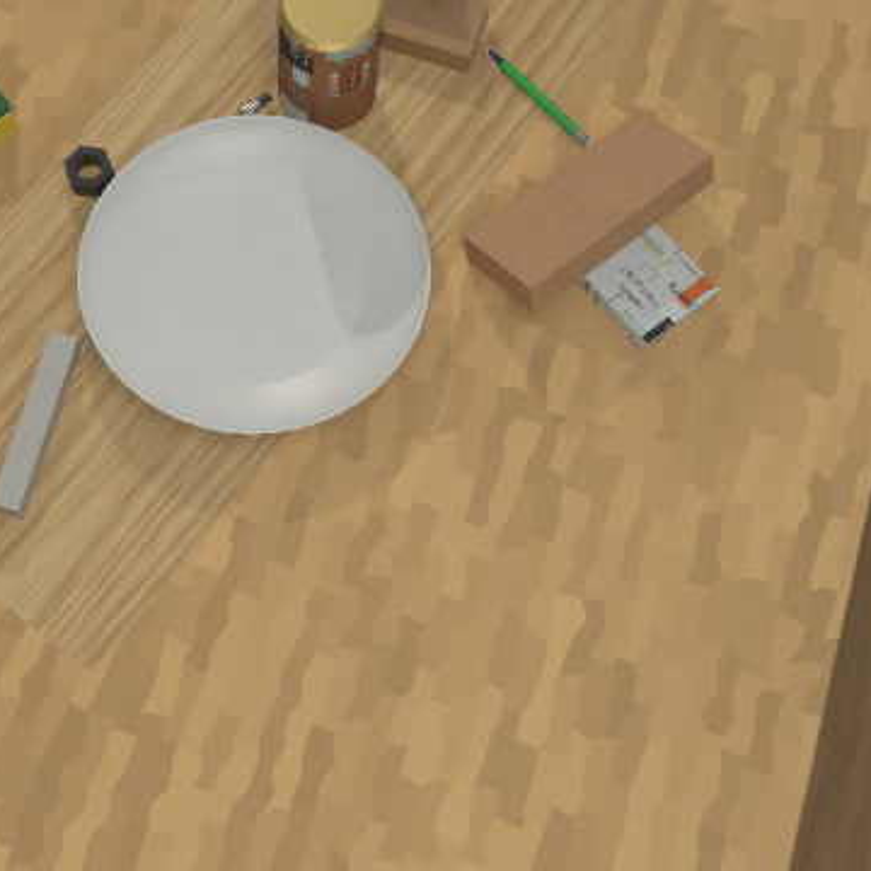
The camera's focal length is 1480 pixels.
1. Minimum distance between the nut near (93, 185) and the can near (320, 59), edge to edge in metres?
0.14
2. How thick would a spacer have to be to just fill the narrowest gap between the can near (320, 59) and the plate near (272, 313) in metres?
0.01
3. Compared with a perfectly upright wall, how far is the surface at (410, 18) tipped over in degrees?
90
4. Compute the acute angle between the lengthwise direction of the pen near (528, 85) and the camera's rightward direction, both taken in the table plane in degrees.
47
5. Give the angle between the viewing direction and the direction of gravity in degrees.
21
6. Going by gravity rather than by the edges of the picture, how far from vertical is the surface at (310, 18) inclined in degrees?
90
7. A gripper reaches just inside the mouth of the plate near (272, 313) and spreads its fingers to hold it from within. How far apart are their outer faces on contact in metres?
0.24
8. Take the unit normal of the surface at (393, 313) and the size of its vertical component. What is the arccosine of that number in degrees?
26
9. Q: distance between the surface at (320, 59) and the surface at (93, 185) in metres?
0.19
